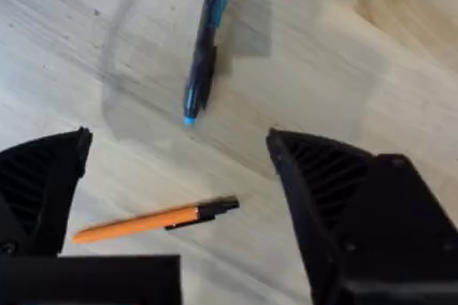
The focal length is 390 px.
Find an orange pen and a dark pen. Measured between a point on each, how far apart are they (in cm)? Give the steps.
Orange pen: at (176, 217), depth ≈ 32.6 cm
Dark pen: at (198, 87), depth ≈ 28.5 cm
Gap across the image ≈ 10.6 cm
Depth gap = 32.6 − 28.5 = 4.1 cm
Total distance = √(gap across the image² + depth gap²) = √(10.6² + 4.1²) = 11.4 cm
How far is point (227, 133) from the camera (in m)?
0.307
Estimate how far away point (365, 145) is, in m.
0.302
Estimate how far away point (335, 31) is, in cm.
27.6
